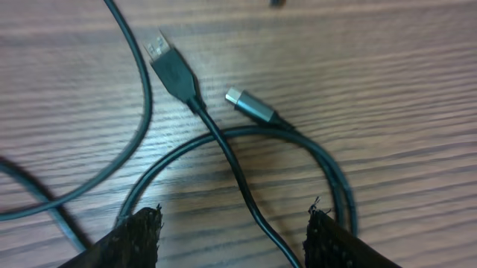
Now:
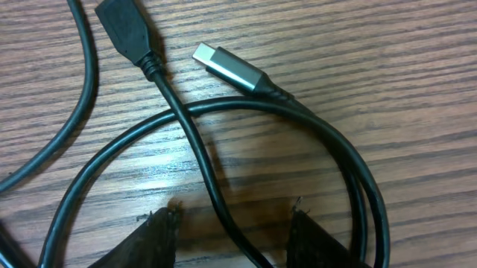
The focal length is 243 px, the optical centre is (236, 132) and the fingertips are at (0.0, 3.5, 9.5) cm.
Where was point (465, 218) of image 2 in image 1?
[408, 211]
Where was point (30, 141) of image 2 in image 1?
[97, 155]
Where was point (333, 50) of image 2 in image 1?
[321, 94]
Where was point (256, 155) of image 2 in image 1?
[266, 168]
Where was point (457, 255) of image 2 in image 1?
[403, 238]
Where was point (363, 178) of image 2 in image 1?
[341, 183]
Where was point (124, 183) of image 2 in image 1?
[170, 188]
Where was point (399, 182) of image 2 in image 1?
[364, 187]
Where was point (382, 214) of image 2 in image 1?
[353, 208]
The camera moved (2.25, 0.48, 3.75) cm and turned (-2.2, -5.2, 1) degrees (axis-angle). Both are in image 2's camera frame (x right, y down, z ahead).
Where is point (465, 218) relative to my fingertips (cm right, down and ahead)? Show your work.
Match in image 1: (408, 211)
Lens distortion: small, but the parallax is too slight for a reliable depth
Estimated depth: about 10.1 cm
Right of the camera = (x - centre x) * depth / focal length = (465 - 236) * 10.1 / 243 = 9.5 cm
Down from the camera = (y - centre y) * depth / focal length = (218 - 132) * 10.1 / 243 = 3.6 cm
Offset = (right, down, depth) - fingertips = (9.5, 3.6, 10.1) - (0.0, 3.5, 9.5) = (9.5, 0.1, 0.6) cm
Would closing now pinch that exact spot? no
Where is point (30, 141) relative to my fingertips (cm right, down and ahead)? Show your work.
Match in image 1: (97, 155)
Lens distortion: small
Corrected for the turn = (97, 155) rotated by (2.2, 5.2, -1) degrees = (126, 147)
Disparity in x = 126 - 30 = 96 px
Pixels from centre = 126 - 236 = -110 px
Depth = (focal length * move right - pixels from centre * move ahead) / disparity = (243 * 2.25 - (-110) * 3.75) / 96 = (546.75 - (-412.5)) / 96 = 959.25 / 96 = 10.0 cm
Right of the camera = (x - centre x) * depth / focal length = (30 - 236) * 10.0 / 243 = -8.5 cm
Down from the camera = (y - centre y) * depth / focal length = (141 - 132) * 10.0 / 243 = 0.4 cm
Offset = (right, down, depth) - fingertips = (-8.5, 0.4, 10.0) - (0.0, 3.5, 9.5) = (-8.5, -3.1, 0.5) cm
Would closing now pinch that exact spot? no
